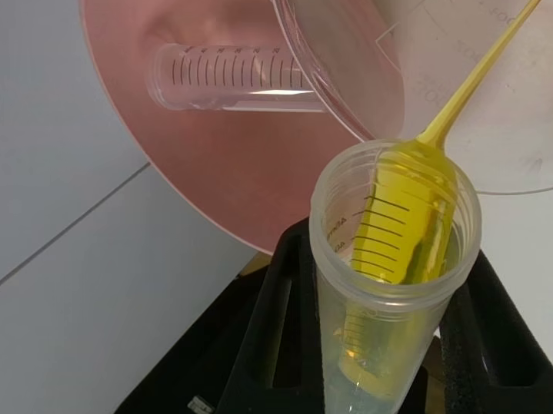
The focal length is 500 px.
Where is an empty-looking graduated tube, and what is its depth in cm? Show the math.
Pixel: (204, 77)
Endpoints: (234, 109), (235, 46)
Apparent size = √((235 − 234)² + (109 − 46)²) = 63 px
Real size ≈ 2.7 cm
Distance = focal length × real size / apparent size = 500 × 2.7 / 63 = 21.4 cm
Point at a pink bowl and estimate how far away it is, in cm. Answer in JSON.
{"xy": [241, 161], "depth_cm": 27.6}
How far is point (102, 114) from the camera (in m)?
0.34
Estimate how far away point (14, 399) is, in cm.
43.2
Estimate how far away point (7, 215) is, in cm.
31.6
